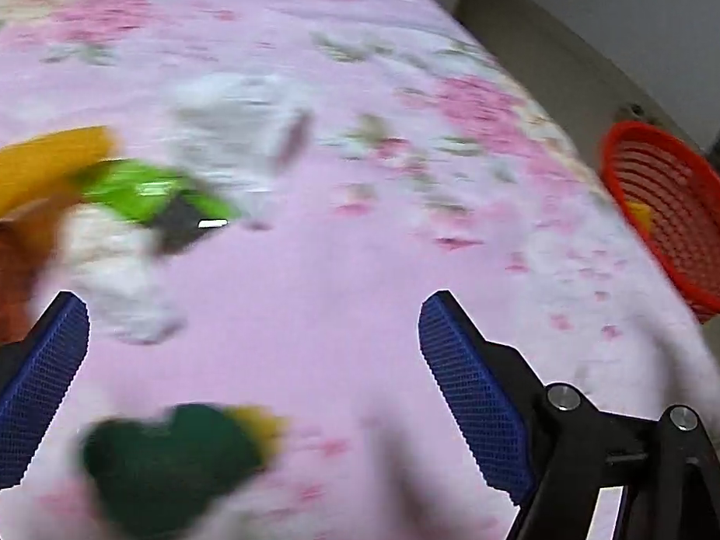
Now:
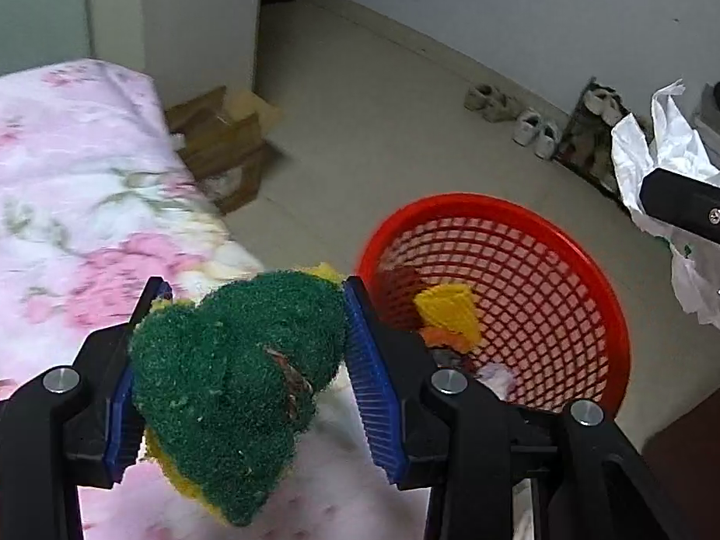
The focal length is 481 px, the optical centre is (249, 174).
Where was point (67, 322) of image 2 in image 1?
[440, 113]
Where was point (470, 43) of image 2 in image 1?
[629, 63]
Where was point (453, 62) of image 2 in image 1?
[611, 78]
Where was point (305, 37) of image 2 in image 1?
[481, 22]
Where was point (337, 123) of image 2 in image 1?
hidden
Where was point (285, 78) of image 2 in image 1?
hidden
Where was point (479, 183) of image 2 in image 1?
hidden
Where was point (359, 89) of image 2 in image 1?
[526, 81]
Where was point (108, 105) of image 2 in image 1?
out of view
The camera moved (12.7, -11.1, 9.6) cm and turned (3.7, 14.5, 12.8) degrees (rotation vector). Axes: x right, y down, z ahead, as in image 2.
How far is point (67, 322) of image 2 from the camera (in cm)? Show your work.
In image 1: (440, 113)
Lens distortion: too large to triangulate
Depth: about 21.7 cm
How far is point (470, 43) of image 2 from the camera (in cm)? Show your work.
In image 1: (629, 63)
Lens distortion: too large to triangulate
Depth: about 180.7 cm
